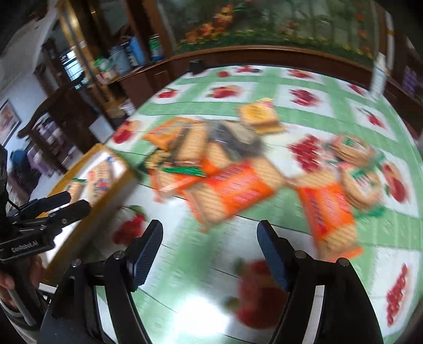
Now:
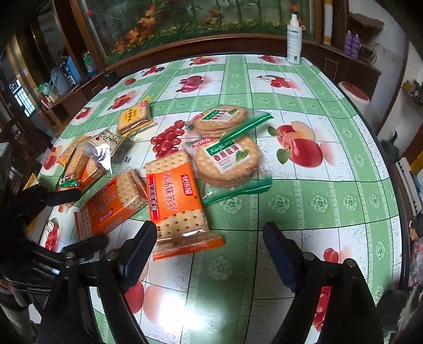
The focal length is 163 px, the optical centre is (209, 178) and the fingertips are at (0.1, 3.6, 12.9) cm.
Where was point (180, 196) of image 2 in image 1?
[341, 212]
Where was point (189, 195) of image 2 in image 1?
[346, 212]
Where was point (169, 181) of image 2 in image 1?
[326, 196]
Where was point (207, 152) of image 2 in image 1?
[350, 175]
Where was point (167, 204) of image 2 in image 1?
[329, 217]
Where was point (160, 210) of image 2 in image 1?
[326, 222]
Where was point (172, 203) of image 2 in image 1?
[333, 217]
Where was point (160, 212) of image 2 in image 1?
[325, 224]
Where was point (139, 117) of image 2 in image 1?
[271, 118]
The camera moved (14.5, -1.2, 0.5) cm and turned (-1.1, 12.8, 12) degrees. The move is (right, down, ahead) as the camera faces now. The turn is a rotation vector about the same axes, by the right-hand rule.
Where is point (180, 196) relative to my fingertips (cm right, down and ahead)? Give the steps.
Same point in image 1: (341, 212)
Lens distortion: too large to triangulate
Depth ≈ 15.6 cm
Right of the camera = (x − centre x) × depth ÷ focal length = (180 − 209) × 15.6 ÷ 163 = -2.8 cm
Down from the camera = (y − centre y) × depth ÷ focal length = (196 − 178) × 15.6 ÷ 163 = 1.7 cm
Offset = (right, down, depth) − fingertips = (-2.8, 1.7, 15.6) − (0.1, 3.6, 12.9) = (-2.9, -1.9, 2.7) cm
Would closing now pinch that exact spot? no
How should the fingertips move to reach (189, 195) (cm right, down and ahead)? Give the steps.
Same point in image 1: (346, 212)
Lens distortion: too large to triangulate
Depth ≈ 15.5 cm
Right of the camera = (x − centre x) × depth ÷ focal length = (189 − 209) × 15.5 ÷ 163 = -1.9 cm
Down from the camera = (y − centre y) × depth ÷ focal length = (195 − 178) × 15.5 ÷ 163 = 1.6 cm
Offset = (right, down, depth) − fingertips = (-1.9, 1.6, 15.5) − (0.1, 3.6, 12.9) = (-2.0, -2.0, 2.6) cm
Would closing now pinch that exact spot? no
